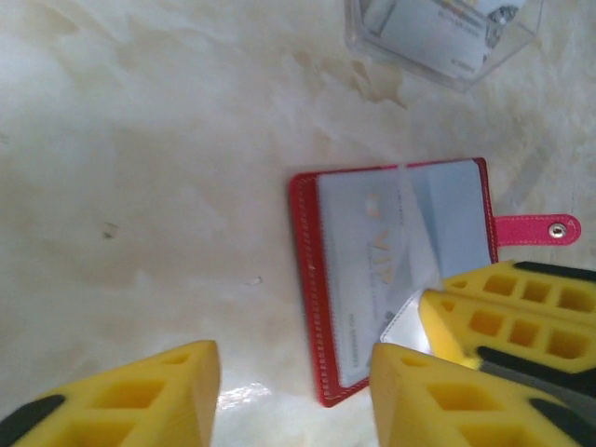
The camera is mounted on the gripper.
- estimated 3D distance, the pale printed card near <372, 270> to the card holder near <305, 279>: 1.5 in
- camera range to the card holder near <305, 279>: 6.2 in
- the surface at <45, 219> camera depth: 4.3 in
- depth of the pale printed card near <372, 270>: 7.0 in
